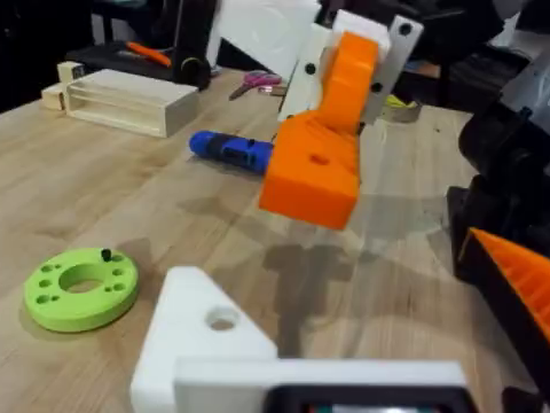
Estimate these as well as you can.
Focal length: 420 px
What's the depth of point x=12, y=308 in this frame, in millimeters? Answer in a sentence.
The depth of point x=12, y=308 is 346 millimeters.
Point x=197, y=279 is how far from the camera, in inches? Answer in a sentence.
In this image, the depth of point x=197, y=279 is roughly 5.9 inches.
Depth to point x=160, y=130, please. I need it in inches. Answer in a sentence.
The z-distance from the camera to point x=160, y=130 is 25.6 inches.
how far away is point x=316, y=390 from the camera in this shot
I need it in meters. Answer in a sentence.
From the lens, point x=316, y=390 is about 0.103 meters away.
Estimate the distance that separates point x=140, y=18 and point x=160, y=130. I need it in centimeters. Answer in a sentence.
Between point x=140, y=18 and point x=160, y=130, the distance is 122.2 centimeters.
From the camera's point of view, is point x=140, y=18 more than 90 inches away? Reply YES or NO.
NO.
